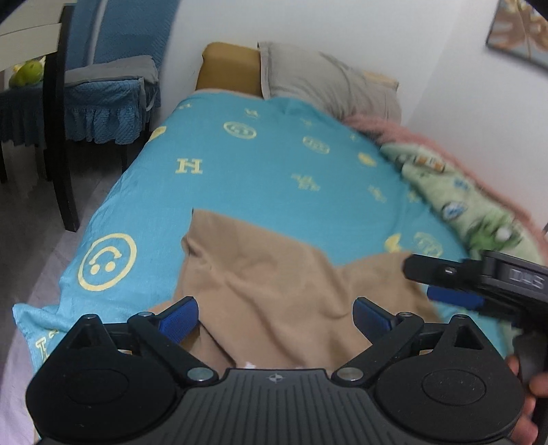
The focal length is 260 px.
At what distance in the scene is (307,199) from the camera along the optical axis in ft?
1.302

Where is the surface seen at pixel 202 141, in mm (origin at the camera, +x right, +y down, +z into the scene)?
(-139, -182, 441)

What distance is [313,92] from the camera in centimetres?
82.2

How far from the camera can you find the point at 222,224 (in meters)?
0.200

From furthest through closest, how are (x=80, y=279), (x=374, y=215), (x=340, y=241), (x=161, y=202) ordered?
(x=374, y=215) → (x=340, y=241) → (x=161, y=202) → (x=80, y=279)

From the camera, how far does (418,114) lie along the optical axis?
1.108 metres

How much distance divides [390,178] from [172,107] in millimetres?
996

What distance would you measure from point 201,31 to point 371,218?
104.5cm

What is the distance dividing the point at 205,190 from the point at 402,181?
0.588m

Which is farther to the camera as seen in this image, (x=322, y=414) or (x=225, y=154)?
(x=225, y=154)

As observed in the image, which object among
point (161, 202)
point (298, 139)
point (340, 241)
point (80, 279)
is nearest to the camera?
point (80, 279)

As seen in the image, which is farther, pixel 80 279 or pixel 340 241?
pixel 340 241

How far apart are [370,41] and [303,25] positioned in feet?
1.076

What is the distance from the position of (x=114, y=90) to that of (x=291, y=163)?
62.5cm

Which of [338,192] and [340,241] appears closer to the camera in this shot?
[340,241]

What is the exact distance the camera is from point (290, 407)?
4.8cm

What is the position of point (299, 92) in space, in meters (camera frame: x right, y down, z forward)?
(0.084, -0.524, 0.807)

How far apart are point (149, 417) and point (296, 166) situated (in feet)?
1.553

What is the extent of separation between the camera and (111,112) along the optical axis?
0.632 meters

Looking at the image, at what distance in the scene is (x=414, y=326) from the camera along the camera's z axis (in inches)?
3.22

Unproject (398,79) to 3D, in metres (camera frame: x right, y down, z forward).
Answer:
(0.623, -0.811, 1.009)

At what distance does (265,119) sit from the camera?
2.136 feet

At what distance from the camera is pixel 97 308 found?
17.2 cm
